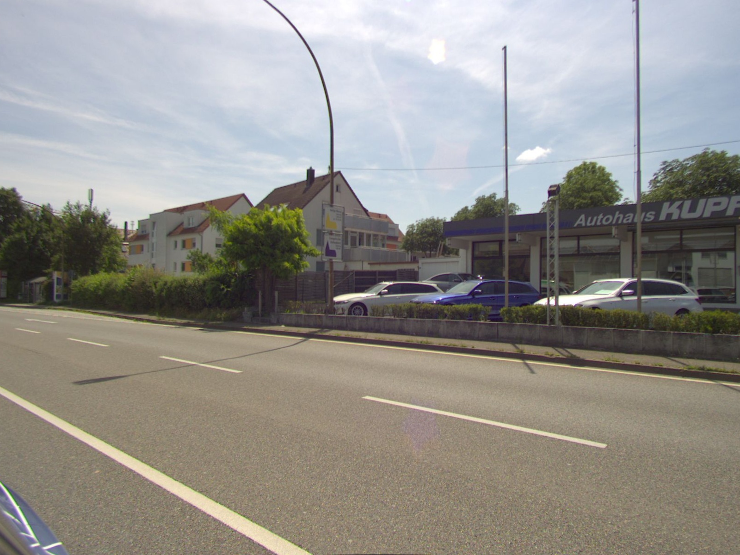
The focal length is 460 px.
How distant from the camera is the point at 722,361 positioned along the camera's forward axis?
773 cm

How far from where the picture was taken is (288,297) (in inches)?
780

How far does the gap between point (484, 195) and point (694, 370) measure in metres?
45.1

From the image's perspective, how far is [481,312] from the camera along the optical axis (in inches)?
452

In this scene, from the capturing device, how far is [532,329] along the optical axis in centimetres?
1017

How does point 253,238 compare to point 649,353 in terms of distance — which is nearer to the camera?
point 649,353

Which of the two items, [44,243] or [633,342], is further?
[44,243]

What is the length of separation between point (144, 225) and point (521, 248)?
197 ft

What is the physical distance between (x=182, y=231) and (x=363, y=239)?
29.6 meters

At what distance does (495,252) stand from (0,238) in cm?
6233

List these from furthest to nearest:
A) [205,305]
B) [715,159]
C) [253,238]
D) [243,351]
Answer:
[715,159] > [205,305] > [253,238] > [243,351]

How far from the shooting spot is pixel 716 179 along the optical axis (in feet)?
115

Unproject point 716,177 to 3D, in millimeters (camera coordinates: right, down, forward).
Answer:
(26958, -7571, 35220)

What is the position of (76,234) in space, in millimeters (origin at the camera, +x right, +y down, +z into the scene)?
(-27154, -3896, 43370)

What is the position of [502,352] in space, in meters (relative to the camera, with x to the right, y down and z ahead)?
(2.65, 1.47, 9.22)

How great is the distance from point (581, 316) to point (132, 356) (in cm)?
976

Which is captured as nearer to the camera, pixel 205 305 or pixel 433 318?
pixel 433 318

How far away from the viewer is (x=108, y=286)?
3220cm

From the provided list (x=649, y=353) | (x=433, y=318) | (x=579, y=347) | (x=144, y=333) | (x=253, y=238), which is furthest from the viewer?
(x=253, y=238)

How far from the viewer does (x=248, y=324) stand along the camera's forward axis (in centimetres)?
1737

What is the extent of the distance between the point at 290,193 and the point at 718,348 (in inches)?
1645

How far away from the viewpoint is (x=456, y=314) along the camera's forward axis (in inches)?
467

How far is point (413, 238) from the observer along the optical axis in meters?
57.0
